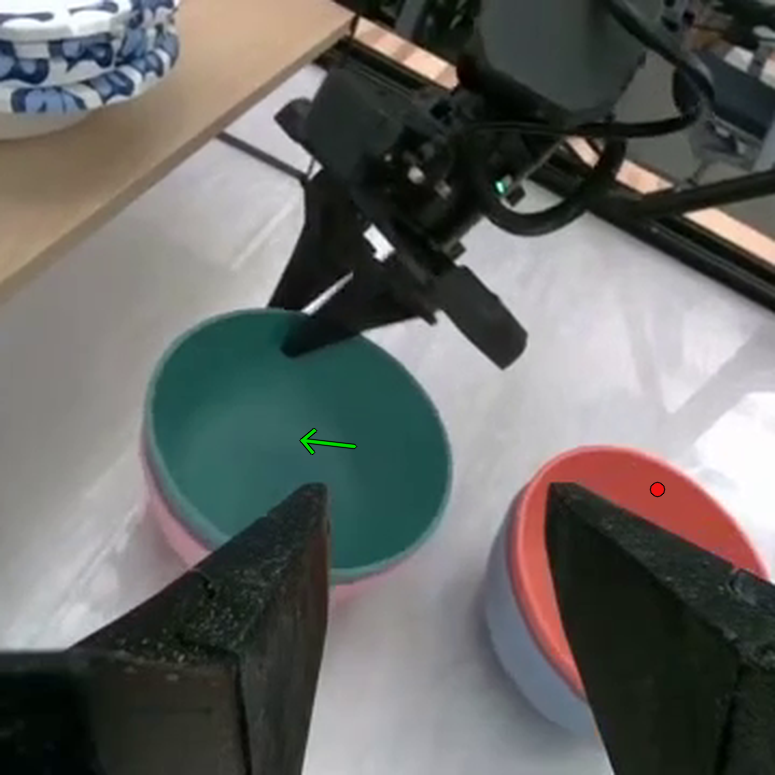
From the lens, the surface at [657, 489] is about 39.1 cm away.
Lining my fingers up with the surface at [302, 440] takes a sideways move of 5.0 cm to the left.
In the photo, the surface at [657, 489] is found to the right of the gripper.
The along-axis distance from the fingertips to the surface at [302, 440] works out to 24.3 cm.
